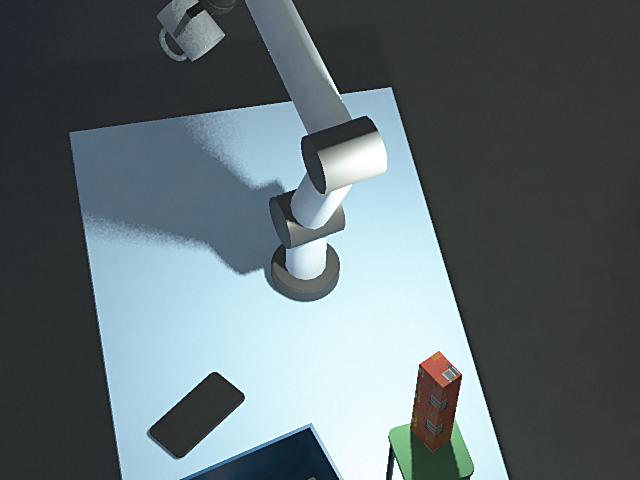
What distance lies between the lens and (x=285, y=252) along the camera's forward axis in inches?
114.55

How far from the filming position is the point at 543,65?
405.6 cm

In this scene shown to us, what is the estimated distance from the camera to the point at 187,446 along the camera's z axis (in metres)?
2.713

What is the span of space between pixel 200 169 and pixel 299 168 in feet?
0.598

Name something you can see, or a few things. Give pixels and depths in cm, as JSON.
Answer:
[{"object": "phone", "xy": [197, 414], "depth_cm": 274.8}]

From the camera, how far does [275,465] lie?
8.729 ft

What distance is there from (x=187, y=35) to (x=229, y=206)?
32.9cm

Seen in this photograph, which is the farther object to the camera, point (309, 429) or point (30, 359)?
point (30, 359)

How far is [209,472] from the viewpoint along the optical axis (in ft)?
8.431

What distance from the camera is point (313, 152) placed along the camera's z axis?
2.438 meters

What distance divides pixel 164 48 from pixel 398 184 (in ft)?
1.680

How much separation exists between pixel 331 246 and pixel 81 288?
90.9cm

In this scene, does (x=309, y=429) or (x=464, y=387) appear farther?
(x=464, y=387)

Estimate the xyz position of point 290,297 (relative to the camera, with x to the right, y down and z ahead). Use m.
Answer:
(-0.051, 0.100, 2.887)

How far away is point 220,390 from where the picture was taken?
277.6cm

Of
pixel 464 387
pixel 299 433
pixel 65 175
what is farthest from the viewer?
pixel 65 175

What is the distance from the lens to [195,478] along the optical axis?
2.563 metres

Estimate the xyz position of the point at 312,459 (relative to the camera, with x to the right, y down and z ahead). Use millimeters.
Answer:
(-12, 354, 2676)
